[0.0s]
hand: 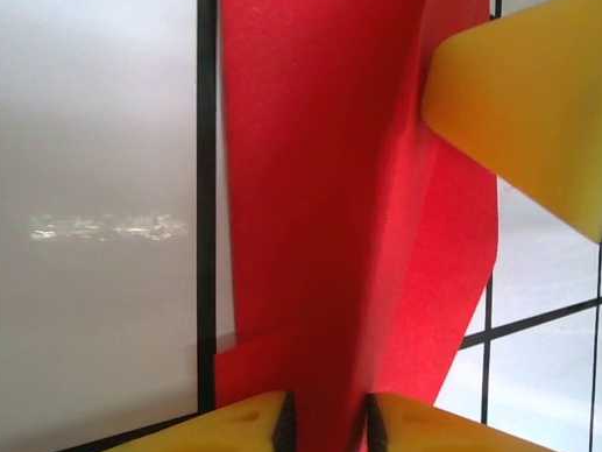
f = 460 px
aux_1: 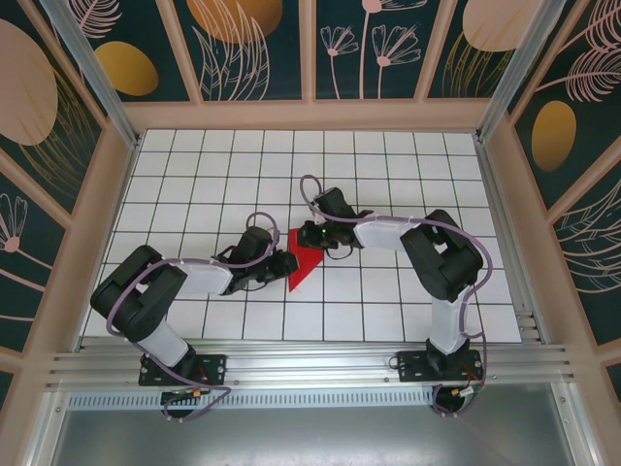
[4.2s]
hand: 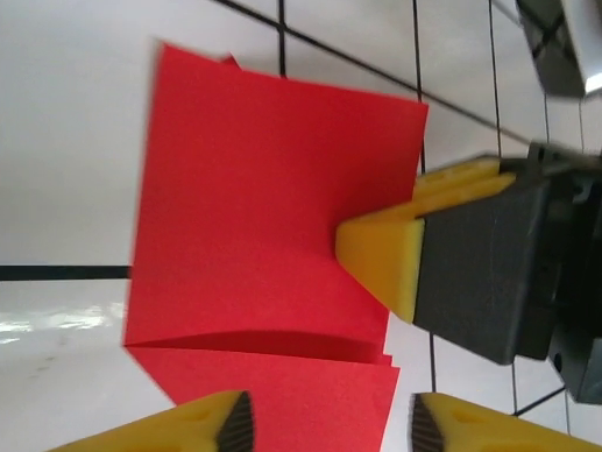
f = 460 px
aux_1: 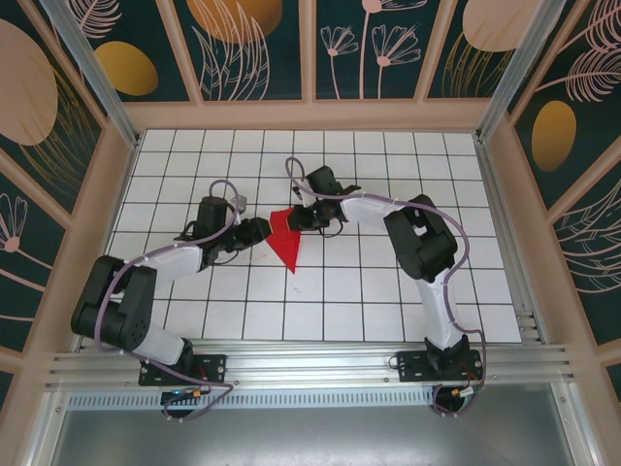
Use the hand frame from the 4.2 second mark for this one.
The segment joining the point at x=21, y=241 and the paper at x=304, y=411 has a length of 106 mm.
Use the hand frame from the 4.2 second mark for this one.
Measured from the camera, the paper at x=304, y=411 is 164 mm away.
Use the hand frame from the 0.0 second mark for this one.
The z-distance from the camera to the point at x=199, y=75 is 83 mm.
